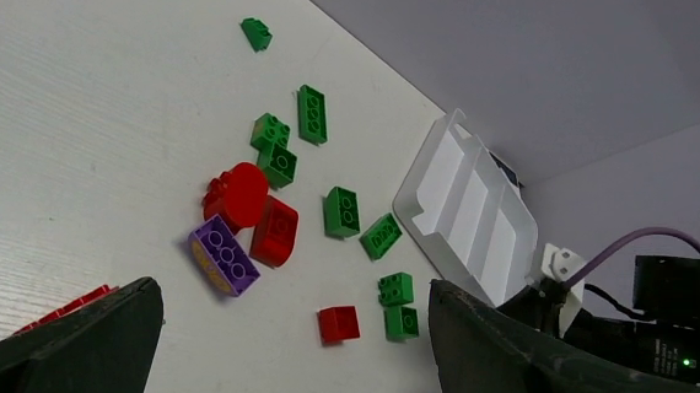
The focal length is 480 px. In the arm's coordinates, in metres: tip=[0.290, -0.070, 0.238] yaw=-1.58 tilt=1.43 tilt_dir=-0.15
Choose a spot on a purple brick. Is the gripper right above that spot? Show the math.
Purple brick: at (214, 248)
Going straight down, the gripper lands at: (47, 384)
Gap right in the picture ~ 0.093 m
Gap up in the picture ~ 0.117 m
Picture right, in the arm's axes = (cos(yaw), sin(yaw)) = (cos(-1.58), sin(-1.58)) = (-0.009, -1.000)
Picture up, in the arm's axes = (-sin(yaw), cos(yaw)) = (1.000, -0.009)
Move = gap right * picture right + gap up * picture up = 0.093 * (-0.009, -1.000) + 0.117 * (1.000, -0.009) = (0.116, -0.094) m
Goal = tip + move = (0.290, -0.070) + (0.116, -0.094) = (0.406, -0.164) m
Distance to move = sqrt(0.116**2 + (-0.094)**2) = 0.149 m
Lined up (within 0.02 m)? 0.149 >= 0.02, so no
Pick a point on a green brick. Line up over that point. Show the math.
Green brick: at (342, 221)
Going straight down, the gripper lands at: (47, 384)
Gap right in the picture ~ 0.235 m
Gap up in the picture ~ 0.193 m
Picture right, in the arm's axes = (cos(yaw), sin(yaw)) = (cos(-1.58), sin(-1.58)) = (-0.009, -1.000)
Picture up, in the arm's axes = (-sin(yaw), cos(yaw)) = (1.000, -0.009)
Move = gap right * picture right + gap up * picture up = 0.235 * (-0.009, -1.000) + 0.193 * (1.000, -0.009) = (0.191, -0.237) m
Goal = tip + move = (0.290, -0.070) + (0.191, -0.237) = (0.481, -0.307) m
Distance to move = sqrt(0.191**2 + (-0.237)**2) = 0.304 m
Lined up before the move (within 0.02 m)? 0.304 >= 0.02, so no
